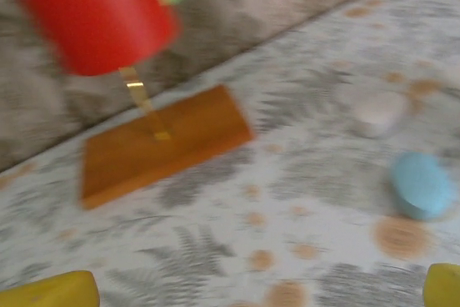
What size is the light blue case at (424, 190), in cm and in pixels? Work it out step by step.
True size ~ 5.7 cm
Endpoints: (416, 153), (430, 218)
Size in pixels = sqrt((430 - 416)**2 + (218 - 153)**2) = 66 px
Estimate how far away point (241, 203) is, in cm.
32.4
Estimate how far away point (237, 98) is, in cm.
45.5
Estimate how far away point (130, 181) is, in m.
0.365
